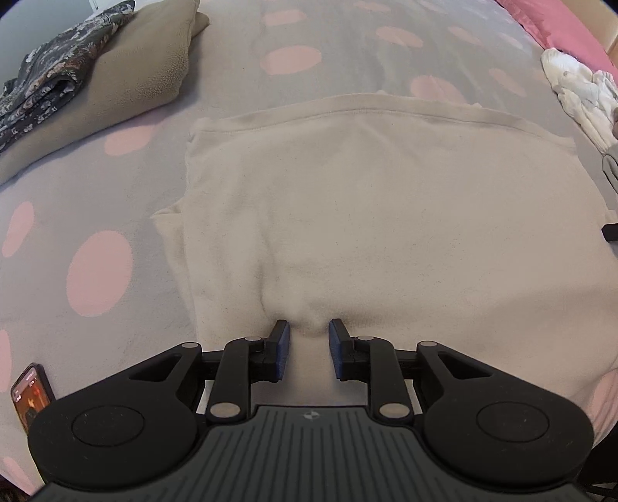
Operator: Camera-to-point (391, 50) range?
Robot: 11.6 inches
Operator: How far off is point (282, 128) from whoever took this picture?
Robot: 8.3 inches
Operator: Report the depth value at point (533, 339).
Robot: 6.5 inches
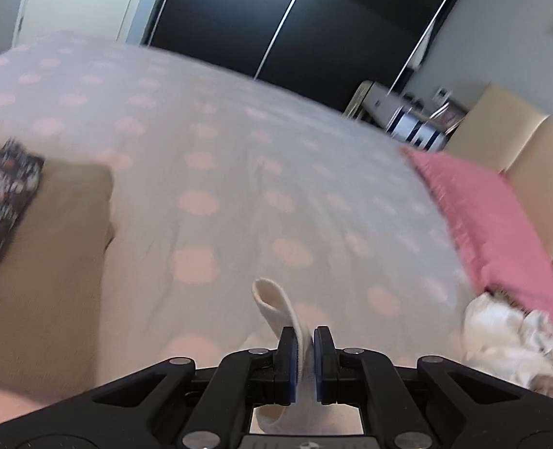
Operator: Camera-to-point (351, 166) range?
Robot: 42.3 inches
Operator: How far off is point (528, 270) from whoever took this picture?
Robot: 33.5 inches
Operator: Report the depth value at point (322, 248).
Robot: 25.8 inches
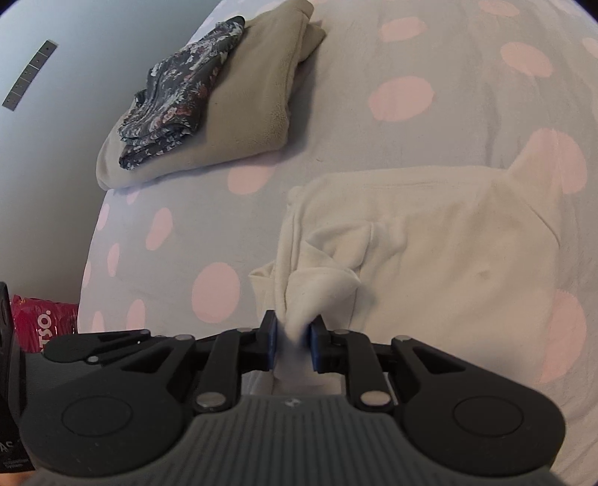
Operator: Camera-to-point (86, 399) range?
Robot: 1.8 inches
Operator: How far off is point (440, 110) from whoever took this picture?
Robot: 8.8 inches
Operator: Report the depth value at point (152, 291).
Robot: 14.8 inches
